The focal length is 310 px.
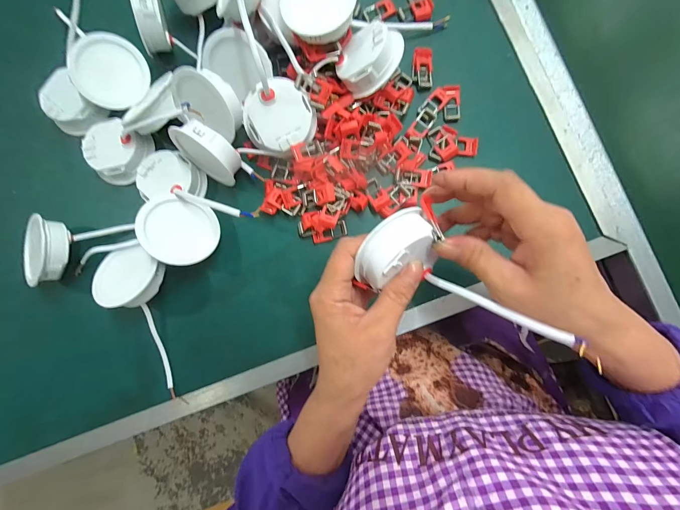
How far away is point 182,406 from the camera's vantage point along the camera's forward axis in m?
0.325

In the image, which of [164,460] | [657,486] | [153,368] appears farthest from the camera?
[164,460]

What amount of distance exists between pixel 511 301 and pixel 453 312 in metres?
0.103

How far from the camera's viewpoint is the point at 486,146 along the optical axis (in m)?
0.350

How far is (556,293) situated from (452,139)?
0.198 metres

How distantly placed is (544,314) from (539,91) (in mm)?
262

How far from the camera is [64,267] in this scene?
316 mm

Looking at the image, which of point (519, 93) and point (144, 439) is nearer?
point (519, 93)

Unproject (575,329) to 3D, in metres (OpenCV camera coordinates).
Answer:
(0.141, 0.044, 0.185)

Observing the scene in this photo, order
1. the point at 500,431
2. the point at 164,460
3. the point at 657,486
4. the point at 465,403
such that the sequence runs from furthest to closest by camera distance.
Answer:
the point at 164,460
the point at 465,403
the point at 500,431
the point at 657,486

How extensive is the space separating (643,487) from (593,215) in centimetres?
23.9

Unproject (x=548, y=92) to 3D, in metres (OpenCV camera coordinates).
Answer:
(0.220, -0.172, 0.326)

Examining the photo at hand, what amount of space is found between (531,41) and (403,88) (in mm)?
147

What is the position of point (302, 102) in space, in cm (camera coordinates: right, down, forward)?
(-3.7, -14.7, 29.9)

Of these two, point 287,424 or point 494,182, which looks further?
point 287,424

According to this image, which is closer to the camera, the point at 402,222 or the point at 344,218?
the point at 402,222

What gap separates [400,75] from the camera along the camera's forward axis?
332mm

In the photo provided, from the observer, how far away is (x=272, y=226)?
0.335 meters

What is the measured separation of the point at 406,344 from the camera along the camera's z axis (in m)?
0.354

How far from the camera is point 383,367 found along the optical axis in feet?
0.694

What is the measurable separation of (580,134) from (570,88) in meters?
0.051

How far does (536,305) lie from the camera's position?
0.623 feet

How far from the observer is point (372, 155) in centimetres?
32.1
